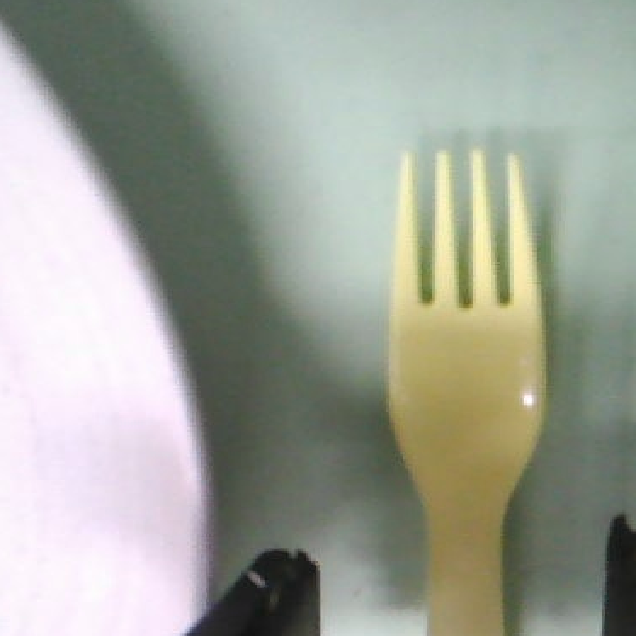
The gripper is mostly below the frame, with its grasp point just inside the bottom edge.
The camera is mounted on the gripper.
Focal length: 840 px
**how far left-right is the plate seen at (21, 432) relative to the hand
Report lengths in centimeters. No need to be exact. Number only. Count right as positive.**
-8

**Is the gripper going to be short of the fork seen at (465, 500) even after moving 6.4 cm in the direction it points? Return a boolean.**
False

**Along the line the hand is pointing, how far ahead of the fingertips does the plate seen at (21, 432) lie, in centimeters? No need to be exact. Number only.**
3

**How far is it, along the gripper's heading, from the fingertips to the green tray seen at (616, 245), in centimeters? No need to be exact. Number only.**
3

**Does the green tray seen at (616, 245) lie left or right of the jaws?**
right

